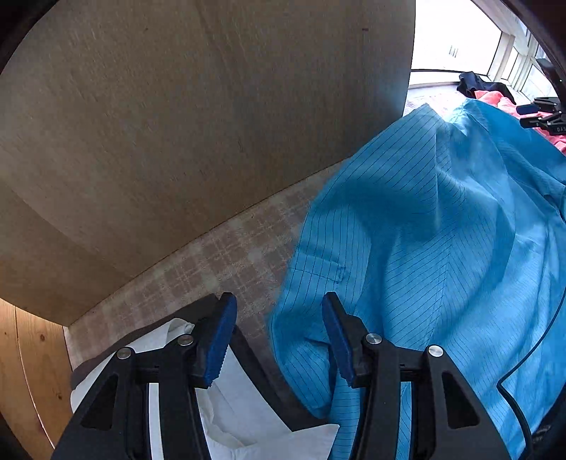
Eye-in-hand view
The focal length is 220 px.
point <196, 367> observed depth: 6 cm
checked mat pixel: <226, 262>
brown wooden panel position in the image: <195, 106>
